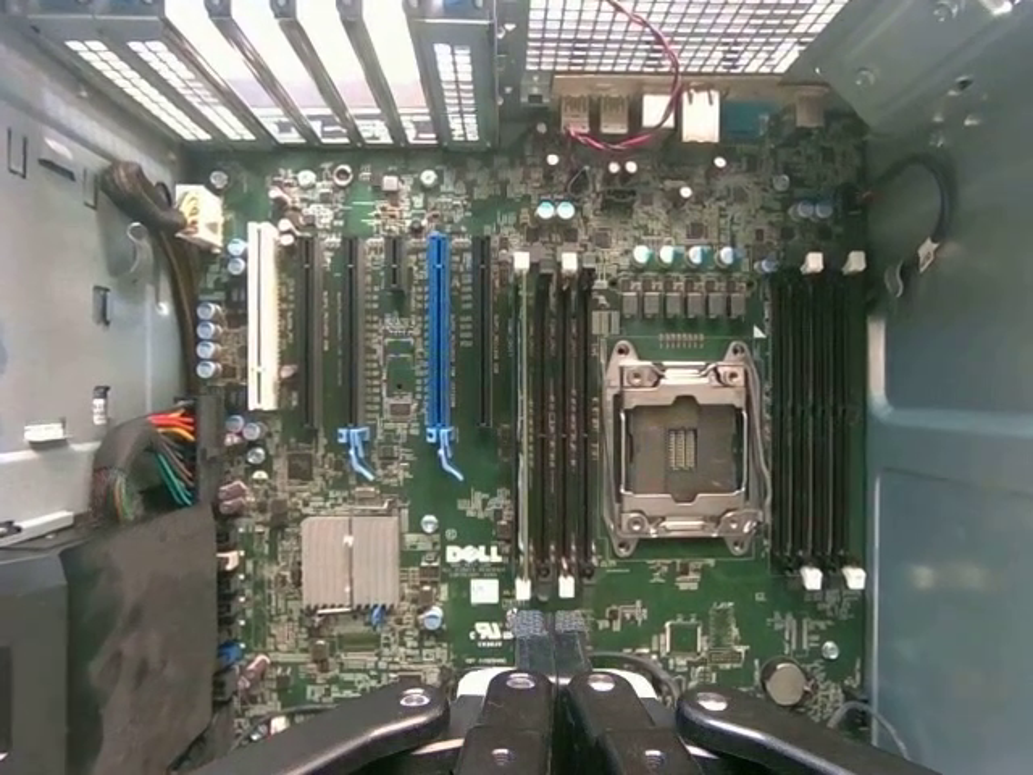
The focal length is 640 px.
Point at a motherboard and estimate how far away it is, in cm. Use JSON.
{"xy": [528, 375], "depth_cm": 30.8}
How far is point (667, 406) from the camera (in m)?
0.307
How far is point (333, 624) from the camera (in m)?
0.307
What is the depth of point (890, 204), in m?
0.293
